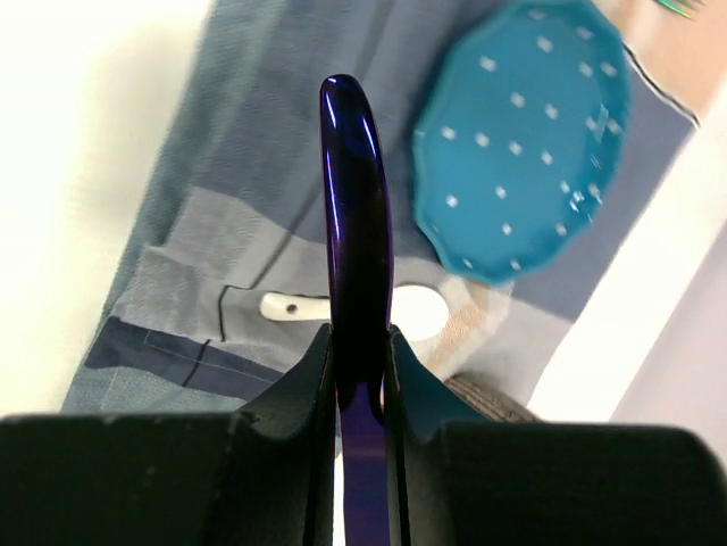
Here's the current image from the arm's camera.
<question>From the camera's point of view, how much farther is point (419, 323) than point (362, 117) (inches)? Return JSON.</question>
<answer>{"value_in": 9.3}</answer>
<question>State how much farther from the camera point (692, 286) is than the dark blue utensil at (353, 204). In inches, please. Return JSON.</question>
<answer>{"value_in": 17.6}</answer>
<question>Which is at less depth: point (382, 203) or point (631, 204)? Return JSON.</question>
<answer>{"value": "point (382, 203)"}</answer>
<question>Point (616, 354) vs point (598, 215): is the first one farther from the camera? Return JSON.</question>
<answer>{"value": true}</answer>
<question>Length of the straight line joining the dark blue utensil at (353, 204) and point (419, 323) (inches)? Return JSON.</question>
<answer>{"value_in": 9.5}</answer>
